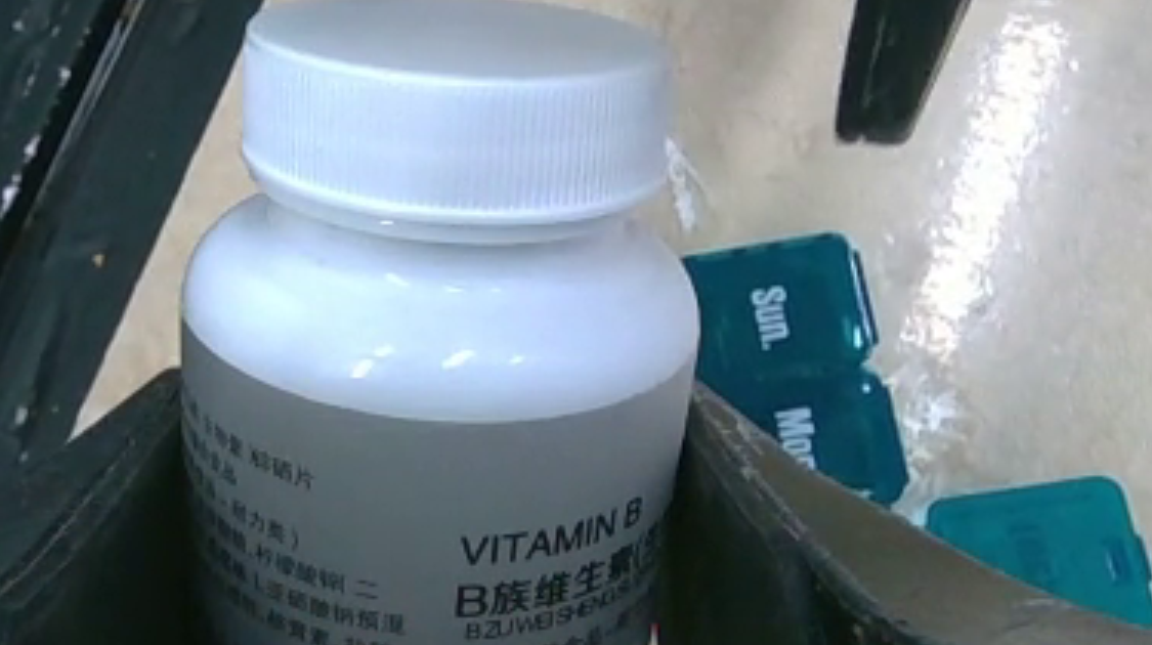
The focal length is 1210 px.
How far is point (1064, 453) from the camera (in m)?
0.258
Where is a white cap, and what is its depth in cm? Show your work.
Location: (425, 109)
Edges: (247, 99), (667, 122)
Apparent size = √((667 - 247)² + (122 - 99)²) = 421 px
Actual size ≈ 3.6 cm
Depth = focal length · actual size / apparent size = 1210 · 3.6 / 421 = 10.3 cm
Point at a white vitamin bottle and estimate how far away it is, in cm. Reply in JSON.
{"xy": [437, 330], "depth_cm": 9.9}
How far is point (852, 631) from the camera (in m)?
0.076
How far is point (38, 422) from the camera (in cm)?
30.5
